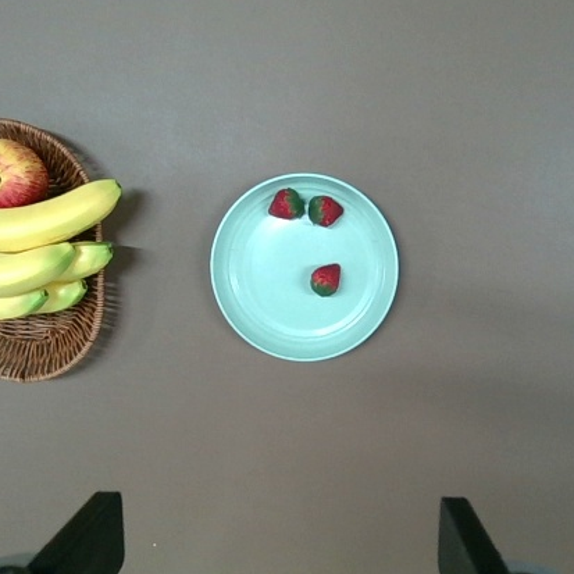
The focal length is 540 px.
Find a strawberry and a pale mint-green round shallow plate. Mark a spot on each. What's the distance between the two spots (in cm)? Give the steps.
Strawberry: at (325, 277), depth ≈ 55.7 cm
Pale mint-green round shallow plate: at (266, 256), depth ≈ 59.0 cm
Gap in the image plane ≈ 7.0 cm
Depth gap = 59.0 − 55.7 = 3.3 cm
Total distance = √(gap in the image plane² + depth gap²) = √(7.0² + 3.3²) = 7.7 cm
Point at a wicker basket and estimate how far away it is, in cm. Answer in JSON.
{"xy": [25, 349], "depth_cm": 61.6}
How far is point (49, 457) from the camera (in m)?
0.656
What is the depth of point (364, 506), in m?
0.649
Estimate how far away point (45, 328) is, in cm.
61.2
